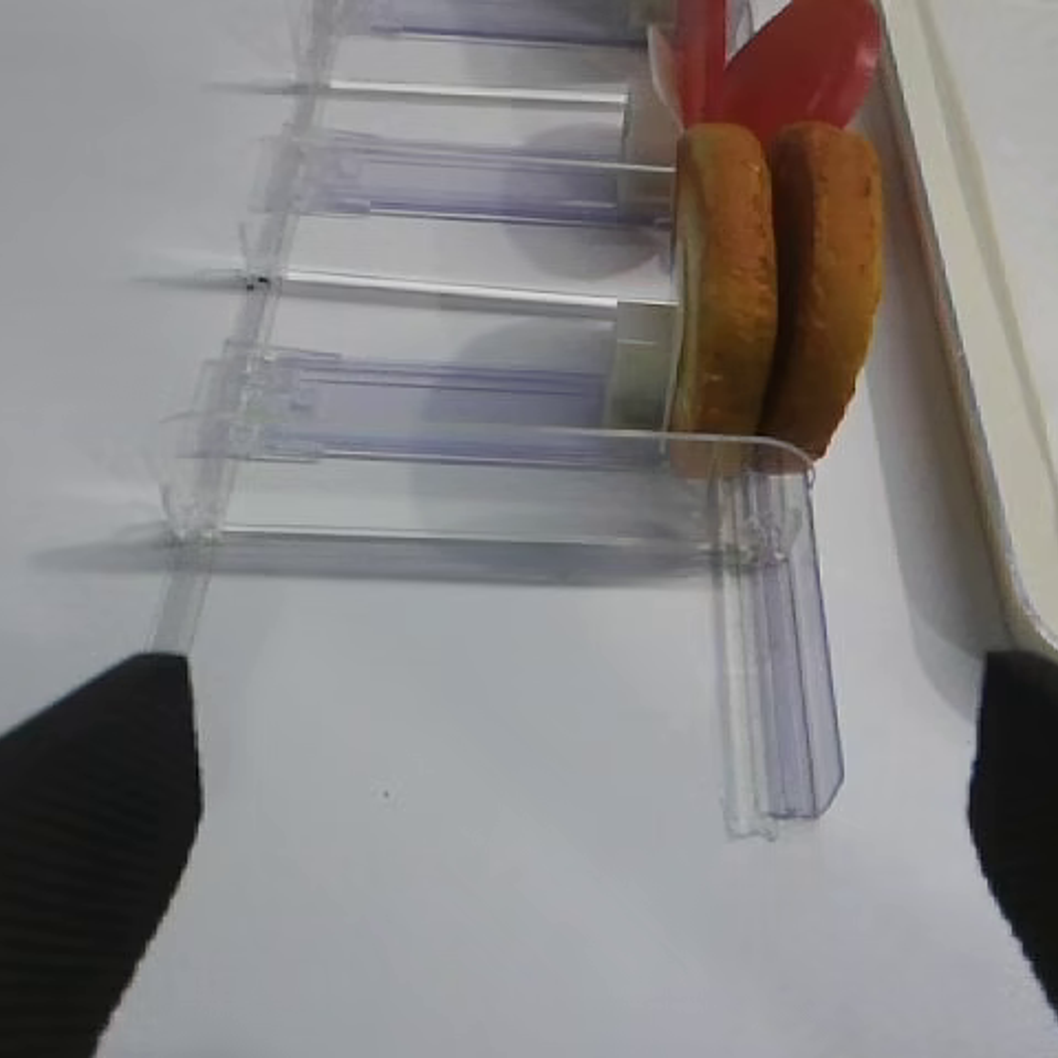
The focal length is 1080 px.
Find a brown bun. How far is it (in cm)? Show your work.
Position in the image: (829, 225)
Opposite edges: (818, 455), (828, 127)
Size in the image = sqrt((828 - 818)^2 + (455 - 127)^2) = 328 px
True size ≈ 8.5 cm
Distance from the camera = focal length * true size / size in the image = 1080 * 8.5 / 328 = 28.0 cm
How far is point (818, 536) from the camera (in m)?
0.331
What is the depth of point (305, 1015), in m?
0.247
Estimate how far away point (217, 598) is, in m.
0.305
